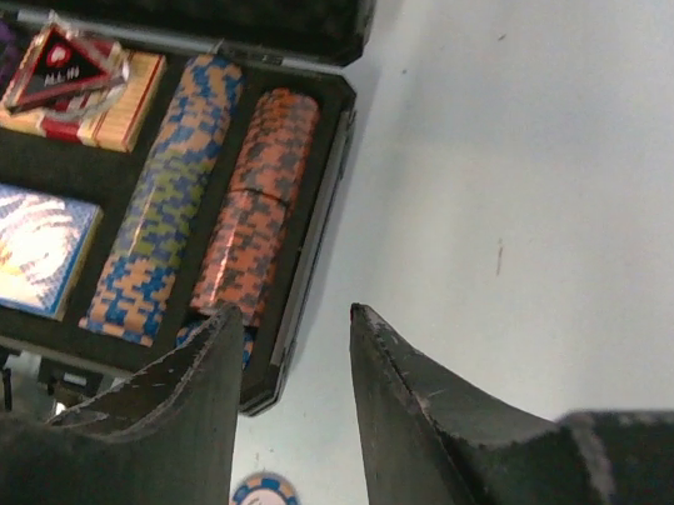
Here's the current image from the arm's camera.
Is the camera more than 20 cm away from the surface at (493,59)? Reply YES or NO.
YES
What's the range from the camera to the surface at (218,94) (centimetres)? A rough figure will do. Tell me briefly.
Somewhere near 31 cm.
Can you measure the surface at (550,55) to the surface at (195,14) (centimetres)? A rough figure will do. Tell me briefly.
Roughly 25 cm.
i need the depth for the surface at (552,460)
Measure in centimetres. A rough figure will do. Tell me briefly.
Roughly 4 cm from the viewpoint.
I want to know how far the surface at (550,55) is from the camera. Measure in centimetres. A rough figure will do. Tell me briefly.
Approximately 40 cm.
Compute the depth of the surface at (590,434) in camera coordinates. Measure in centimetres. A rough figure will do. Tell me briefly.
Maybe 4 cm.
